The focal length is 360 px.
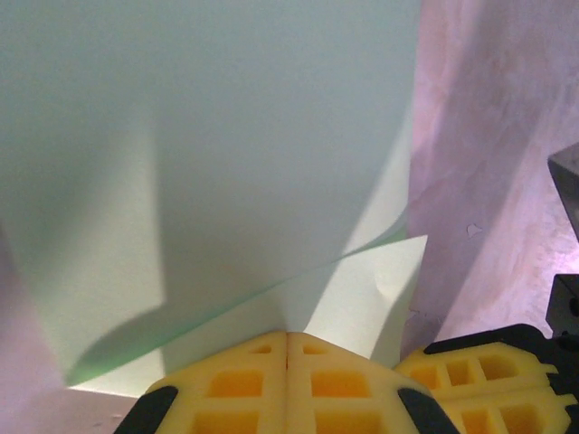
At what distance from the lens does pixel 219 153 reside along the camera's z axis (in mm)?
71

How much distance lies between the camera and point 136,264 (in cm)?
6.6

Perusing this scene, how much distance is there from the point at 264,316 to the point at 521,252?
7.51 inches

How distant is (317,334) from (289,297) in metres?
0.018

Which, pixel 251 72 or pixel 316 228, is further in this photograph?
pixel 316 228

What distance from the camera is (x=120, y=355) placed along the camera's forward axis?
2.66 inches

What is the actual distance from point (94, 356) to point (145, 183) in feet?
0.108

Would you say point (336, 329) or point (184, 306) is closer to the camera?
point (184, 306)

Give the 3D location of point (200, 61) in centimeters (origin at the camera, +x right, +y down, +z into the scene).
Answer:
(-1.5, -2.9, 6.5)

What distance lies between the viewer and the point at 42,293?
5.7cm

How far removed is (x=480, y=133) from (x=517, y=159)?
0.049 m

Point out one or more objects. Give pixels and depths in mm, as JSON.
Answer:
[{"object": "paper", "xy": [217, 135], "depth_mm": 70}]

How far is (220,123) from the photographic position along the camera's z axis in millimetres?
70

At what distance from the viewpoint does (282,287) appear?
0.295 ft

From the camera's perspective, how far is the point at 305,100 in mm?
82

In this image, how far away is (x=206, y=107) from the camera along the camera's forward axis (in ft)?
0.222

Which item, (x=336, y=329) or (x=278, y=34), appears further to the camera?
(x=336, y=329)

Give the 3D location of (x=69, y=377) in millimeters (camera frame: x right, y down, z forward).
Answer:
(-38, 28, 62)
